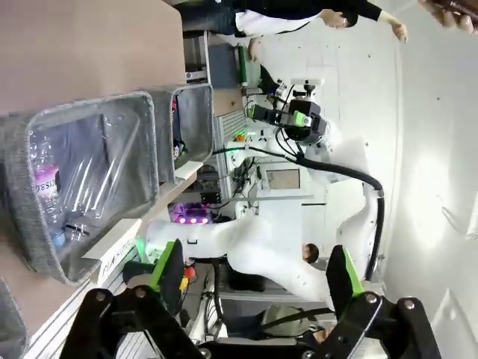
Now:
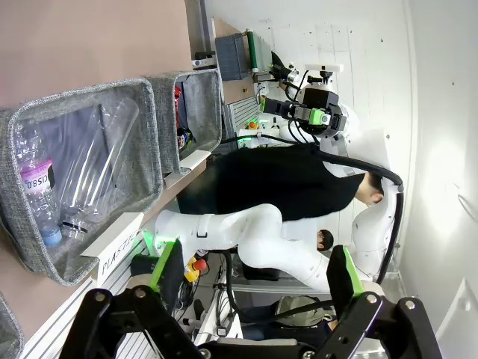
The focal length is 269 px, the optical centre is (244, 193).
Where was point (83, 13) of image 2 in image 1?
[88, 24]
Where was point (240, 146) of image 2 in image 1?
[228, 158]
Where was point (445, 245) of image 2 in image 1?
[429, 255]
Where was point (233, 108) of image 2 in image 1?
[222, 121]
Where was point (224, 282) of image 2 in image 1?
[212, 290]
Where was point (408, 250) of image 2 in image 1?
[393, 261]
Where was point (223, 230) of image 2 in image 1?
[213, 238]
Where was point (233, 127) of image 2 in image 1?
[221, 139]
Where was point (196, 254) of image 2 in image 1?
[185, 262]
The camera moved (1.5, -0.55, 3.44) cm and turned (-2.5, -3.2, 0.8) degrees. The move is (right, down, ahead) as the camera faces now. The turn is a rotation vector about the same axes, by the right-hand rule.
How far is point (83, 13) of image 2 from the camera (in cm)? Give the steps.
In image 1: (88, 24)
Lens distortion: too large to triangulate
Depth by eye ≈ 37.1 cm
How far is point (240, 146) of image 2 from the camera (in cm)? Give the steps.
In image 1: (228, 158)
Lens distortion: small
Corrected for the turn = (228, 158) rotated by (2.5, 3.2, -0.8) degrees = (242, 146)
Parallax in x = 242 − 240 = 2 px, too small to triangulate
Depth by eye ≈ 192.1 cm
